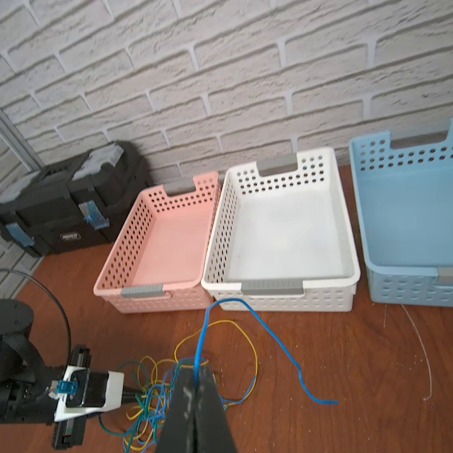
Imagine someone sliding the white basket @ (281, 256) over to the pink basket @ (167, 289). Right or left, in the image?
left
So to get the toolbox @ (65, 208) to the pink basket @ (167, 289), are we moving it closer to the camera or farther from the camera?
closer
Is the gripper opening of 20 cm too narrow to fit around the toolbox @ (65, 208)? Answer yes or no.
yes
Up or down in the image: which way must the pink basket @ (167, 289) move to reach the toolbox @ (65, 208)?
up
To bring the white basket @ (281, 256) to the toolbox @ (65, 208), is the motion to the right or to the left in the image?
left
